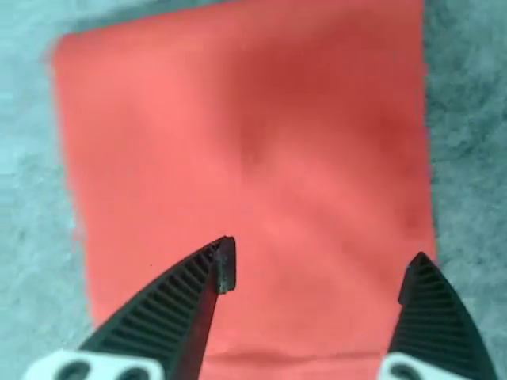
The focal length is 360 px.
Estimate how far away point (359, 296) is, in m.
0.164
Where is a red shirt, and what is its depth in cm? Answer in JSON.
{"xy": [253, 142], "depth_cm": 15.6}
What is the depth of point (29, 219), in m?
0.196
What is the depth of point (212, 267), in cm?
11.3
